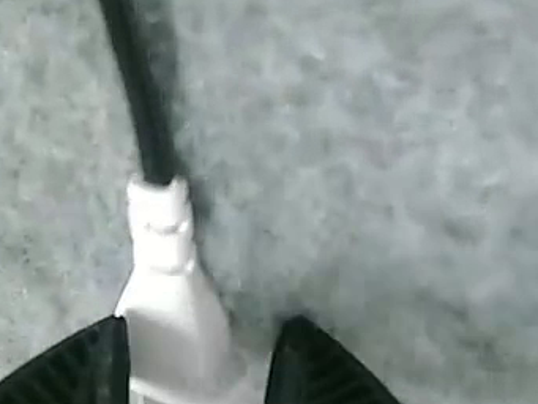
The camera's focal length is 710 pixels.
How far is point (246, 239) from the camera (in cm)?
11.3
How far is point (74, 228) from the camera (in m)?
0.124
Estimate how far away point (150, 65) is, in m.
0.100
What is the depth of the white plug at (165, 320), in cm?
12.6
